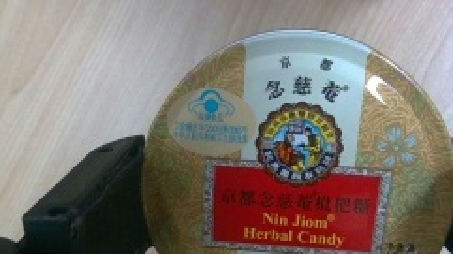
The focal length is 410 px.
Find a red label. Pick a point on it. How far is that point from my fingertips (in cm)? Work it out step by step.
Where the fingertips would meet: at (290, 178), depth ≈ 11.4 cm
Red label: at (273, 213), depth ≈ 8.7 cm
Forward = object depth − fingertip depth = 8.7 − 11.4 = -2.7 cm
Right of the fingertips ≈ -0.6 cm
Down from the fingertips ≈ 0.6 cm
Straight-line distance = √(forward² + right² + down²) = √((-2.7)² + (-0.6)² + 0.6²) = 2.8 cm
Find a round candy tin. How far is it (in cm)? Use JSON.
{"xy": [301, 187], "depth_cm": 8.5}
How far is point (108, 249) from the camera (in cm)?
7.5
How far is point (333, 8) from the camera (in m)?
0.23
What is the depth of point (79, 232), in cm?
6.6
